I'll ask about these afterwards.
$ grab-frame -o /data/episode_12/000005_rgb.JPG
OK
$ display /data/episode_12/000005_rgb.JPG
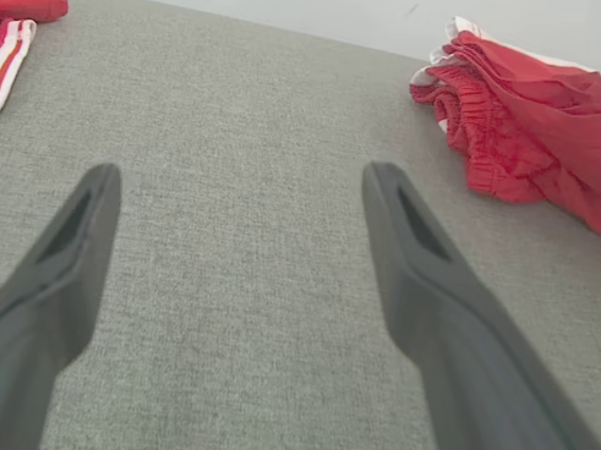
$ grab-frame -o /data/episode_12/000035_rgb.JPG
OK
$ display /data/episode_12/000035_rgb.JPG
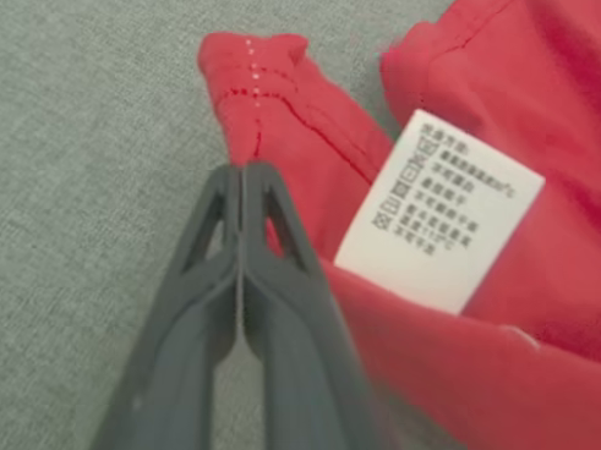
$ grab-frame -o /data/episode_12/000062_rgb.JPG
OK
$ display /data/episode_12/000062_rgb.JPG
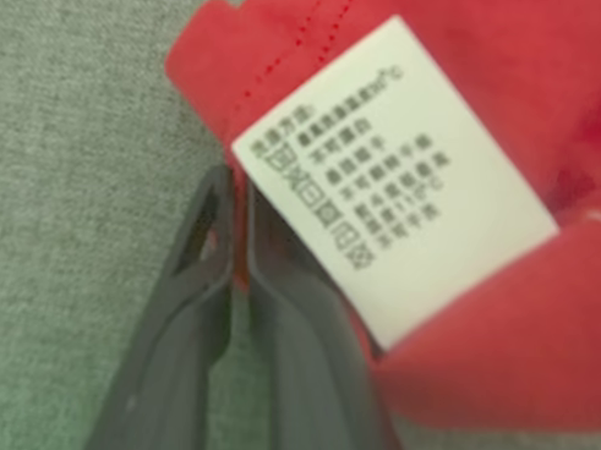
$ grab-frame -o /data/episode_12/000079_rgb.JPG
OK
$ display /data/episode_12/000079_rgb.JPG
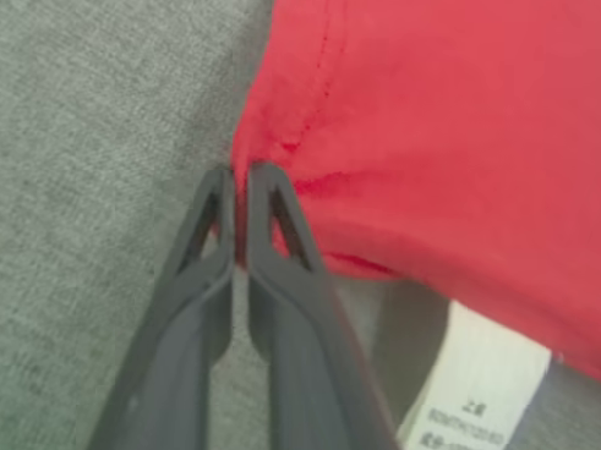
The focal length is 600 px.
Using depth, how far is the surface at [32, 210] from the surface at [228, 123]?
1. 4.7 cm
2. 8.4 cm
1.
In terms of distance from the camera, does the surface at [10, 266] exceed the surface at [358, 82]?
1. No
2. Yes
1.
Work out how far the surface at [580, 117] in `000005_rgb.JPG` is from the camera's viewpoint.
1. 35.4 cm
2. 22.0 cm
1.
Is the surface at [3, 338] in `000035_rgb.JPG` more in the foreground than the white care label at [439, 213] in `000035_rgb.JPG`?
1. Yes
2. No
2.
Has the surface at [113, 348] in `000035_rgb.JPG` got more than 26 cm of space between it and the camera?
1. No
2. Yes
1.
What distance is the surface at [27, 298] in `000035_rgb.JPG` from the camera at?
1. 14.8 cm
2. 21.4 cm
1.
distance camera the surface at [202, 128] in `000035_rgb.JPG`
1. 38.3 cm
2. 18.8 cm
2.
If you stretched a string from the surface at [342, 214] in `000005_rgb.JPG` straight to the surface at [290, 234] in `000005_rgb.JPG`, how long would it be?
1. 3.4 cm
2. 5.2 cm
1.
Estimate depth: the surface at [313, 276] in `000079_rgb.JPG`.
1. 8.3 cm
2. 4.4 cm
1.
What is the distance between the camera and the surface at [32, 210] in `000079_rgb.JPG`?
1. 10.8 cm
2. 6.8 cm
1.
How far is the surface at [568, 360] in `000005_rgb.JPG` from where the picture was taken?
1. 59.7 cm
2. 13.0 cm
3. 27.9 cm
3.
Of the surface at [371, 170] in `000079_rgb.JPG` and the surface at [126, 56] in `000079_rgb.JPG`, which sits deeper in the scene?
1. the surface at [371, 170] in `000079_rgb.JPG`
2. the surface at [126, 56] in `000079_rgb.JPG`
1.
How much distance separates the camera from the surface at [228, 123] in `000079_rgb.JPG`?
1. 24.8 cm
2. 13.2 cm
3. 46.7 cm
2.
